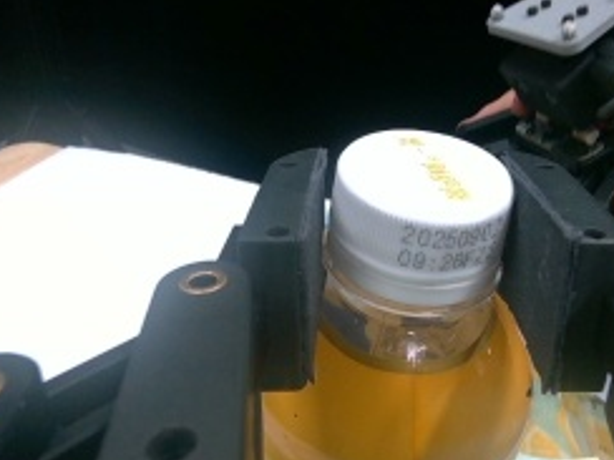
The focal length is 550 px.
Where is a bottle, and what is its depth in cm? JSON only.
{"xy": [396, 438], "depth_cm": 9.7}
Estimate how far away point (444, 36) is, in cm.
91.6
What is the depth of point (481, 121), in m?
0.28
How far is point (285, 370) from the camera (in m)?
0.09
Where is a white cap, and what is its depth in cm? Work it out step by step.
Location: (421, 197)
Edge pixels: (333, 202), (503, 233)
Span in pixels = √((503 - 333)² + (233 - 202)²) = 173 px
Real span ≈ 3.0 cm
Distance from the camera = focal length × real span / span in pixels = 550 × 3.0 / 173 = 9.5 cm
